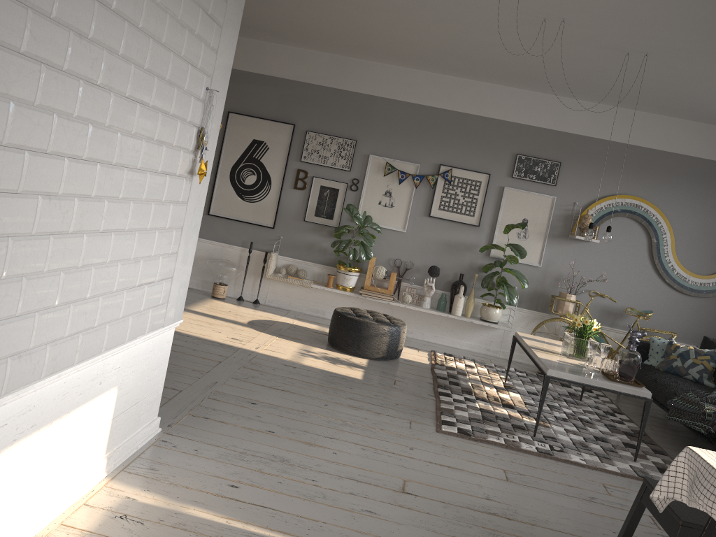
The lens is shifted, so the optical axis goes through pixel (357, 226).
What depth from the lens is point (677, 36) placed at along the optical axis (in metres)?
4.41

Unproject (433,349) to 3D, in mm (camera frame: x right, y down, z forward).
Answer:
(806, 1326, 6630)

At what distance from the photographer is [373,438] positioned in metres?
3.72

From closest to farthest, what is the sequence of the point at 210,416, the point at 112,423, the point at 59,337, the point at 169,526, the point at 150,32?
the point at 59,337 → the point at 150,32 → the point at 169,526 → the point at 112,423 → the point at 210,416

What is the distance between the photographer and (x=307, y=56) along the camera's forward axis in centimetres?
716

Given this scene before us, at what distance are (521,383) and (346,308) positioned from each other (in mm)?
1809

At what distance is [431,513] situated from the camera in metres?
2.92

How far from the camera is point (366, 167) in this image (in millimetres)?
7108

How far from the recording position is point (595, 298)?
689cm

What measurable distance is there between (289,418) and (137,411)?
1.10 m

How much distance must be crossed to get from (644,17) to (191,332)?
167 inches

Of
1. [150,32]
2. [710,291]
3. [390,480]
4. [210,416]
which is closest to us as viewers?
[150,32]

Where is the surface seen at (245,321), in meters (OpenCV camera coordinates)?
(-1.12, 0.94, 6.13)

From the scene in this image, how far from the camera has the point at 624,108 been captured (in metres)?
6.83

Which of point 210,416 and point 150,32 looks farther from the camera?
point 210,416

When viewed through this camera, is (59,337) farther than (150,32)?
No

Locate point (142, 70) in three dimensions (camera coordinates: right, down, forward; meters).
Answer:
(-0.77, -0.56, 2.22)

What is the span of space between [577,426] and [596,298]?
94.4 inches

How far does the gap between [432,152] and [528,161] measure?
1076 millimetres

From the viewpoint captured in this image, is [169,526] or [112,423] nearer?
[169,526]

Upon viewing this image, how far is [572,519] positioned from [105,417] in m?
2.34

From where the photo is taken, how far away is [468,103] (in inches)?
275

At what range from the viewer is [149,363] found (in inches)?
115
